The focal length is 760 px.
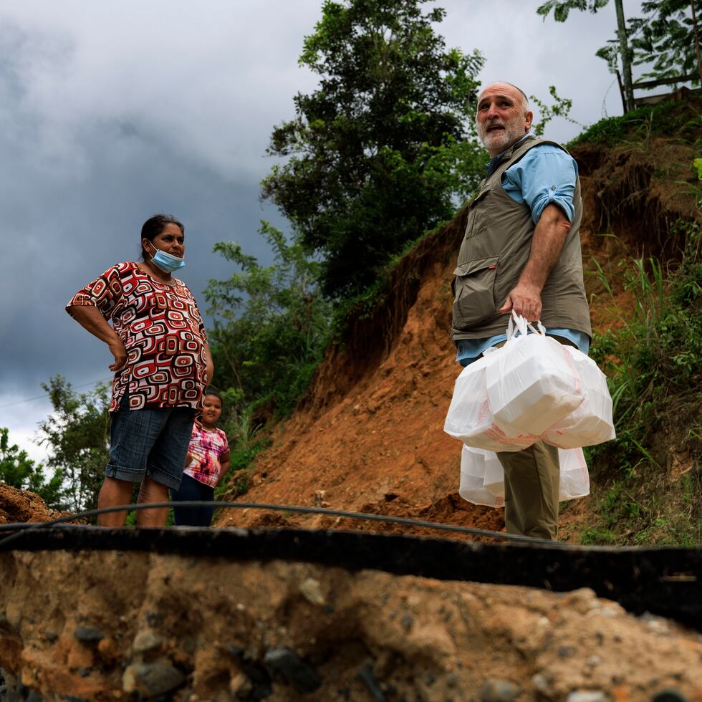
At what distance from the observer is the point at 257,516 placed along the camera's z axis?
26.6ft

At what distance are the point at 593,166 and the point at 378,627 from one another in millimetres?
8469

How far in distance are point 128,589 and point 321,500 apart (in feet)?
22.4

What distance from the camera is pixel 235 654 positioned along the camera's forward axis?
169cm

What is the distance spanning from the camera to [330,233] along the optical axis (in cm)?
1600

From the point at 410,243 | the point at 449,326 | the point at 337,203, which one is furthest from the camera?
the point at 337,203

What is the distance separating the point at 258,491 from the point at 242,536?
943cm

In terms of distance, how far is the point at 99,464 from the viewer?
20.7m

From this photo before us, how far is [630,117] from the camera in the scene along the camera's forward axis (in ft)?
29.7

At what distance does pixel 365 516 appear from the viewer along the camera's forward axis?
6.68ft

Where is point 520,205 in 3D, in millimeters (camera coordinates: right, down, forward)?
(748, -641, 3348)

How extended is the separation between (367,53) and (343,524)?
15.8 metres

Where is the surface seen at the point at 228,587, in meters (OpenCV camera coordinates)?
(-0.28, 0.54, 1.73)

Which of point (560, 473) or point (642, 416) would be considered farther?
point (642, 416)

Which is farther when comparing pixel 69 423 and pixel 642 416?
pixel 69 423

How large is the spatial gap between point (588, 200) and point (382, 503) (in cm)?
428

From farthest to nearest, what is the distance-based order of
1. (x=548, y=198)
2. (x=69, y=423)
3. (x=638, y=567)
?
(x=69, y=423), (x=548, y=198), (x=638, y=567)

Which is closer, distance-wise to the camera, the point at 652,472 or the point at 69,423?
the point at 652,472

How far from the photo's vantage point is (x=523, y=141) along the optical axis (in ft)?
11.5

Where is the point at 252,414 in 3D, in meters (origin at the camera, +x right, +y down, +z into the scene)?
(-1.99, 1.28, 15.31)

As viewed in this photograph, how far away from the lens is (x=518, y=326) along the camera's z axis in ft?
9.69

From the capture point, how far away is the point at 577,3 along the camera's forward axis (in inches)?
515

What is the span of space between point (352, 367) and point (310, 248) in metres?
7.57
